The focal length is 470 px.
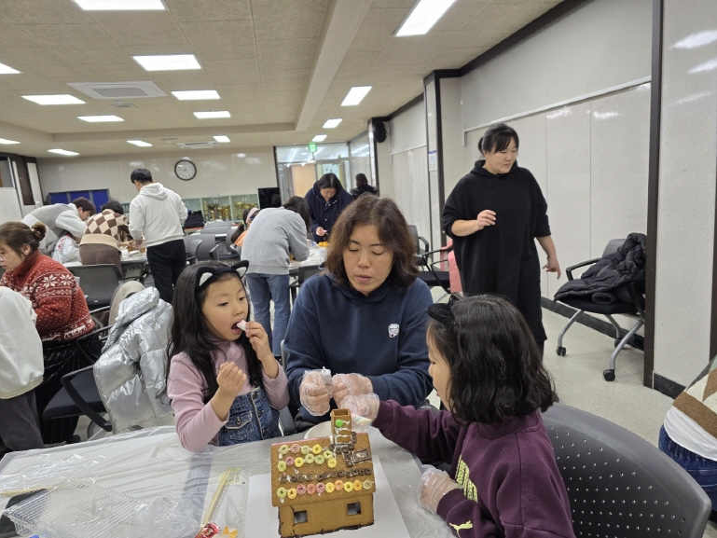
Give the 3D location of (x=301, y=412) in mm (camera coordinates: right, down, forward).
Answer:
(-172, 434, 1423)

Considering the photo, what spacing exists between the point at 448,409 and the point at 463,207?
176 cm

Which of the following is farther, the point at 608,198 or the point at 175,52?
the point at 175,52

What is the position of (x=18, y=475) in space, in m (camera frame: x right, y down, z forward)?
(-0.76, 0.46, 1.05)

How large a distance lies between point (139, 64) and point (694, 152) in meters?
4.91

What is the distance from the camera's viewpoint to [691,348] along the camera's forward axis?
2541 mm

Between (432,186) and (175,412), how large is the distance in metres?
5.87

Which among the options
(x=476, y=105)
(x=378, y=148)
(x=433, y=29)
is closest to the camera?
(x=433, y=29)

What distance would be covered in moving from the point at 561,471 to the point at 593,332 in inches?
127

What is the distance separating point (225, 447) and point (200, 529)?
0.30 metres

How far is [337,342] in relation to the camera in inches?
55.9

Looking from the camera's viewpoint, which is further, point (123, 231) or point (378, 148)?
point (378, 148)

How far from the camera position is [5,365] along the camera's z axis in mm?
1949

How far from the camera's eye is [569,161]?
407 centimetres

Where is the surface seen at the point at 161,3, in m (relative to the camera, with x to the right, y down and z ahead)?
(-1.42, -1.91, 3.38)

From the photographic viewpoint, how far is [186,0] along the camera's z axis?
3.35 m

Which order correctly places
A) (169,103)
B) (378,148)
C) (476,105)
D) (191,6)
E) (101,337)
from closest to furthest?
1. (101,337)
2. (191,6)
3. (476,105)
4. (169,103)
5. (378,148)

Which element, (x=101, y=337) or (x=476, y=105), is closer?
(x=101, y=337)

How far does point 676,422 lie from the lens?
1513 mm

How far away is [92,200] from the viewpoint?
12.6m

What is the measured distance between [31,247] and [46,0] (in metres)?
1.96

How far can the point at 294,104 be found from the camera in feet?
25.4

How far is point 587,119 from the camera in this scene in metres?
3.78
